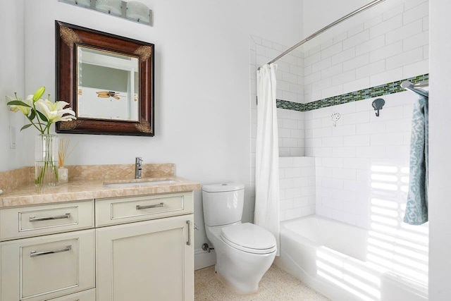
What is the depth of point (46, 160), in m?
1.35
